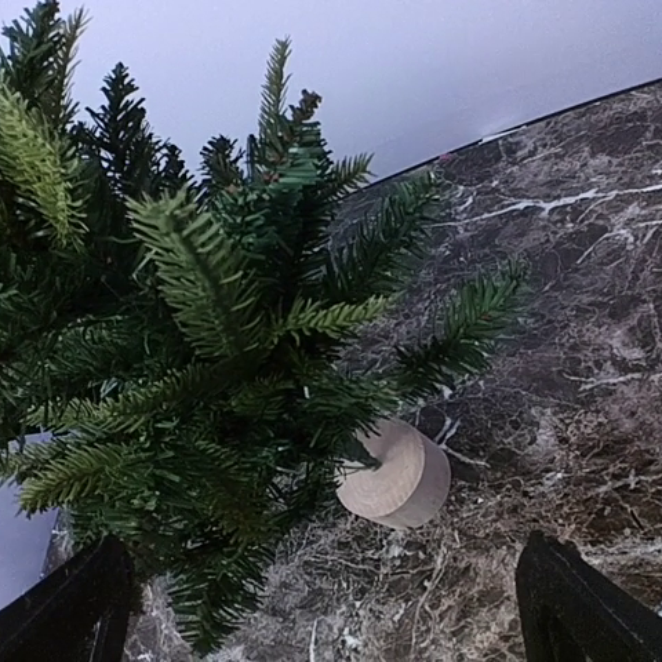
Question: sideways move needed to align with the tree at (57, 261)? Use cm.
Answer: Left by 9.3 cm.

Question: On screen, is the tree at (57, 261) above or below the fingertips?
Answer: Above.

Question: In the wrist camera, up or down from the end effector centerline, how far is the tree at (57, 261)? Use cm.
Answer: Up by 4.7 cm.

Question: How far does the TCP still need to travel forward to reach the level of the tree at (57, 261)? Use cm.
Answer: 7.9 cm.

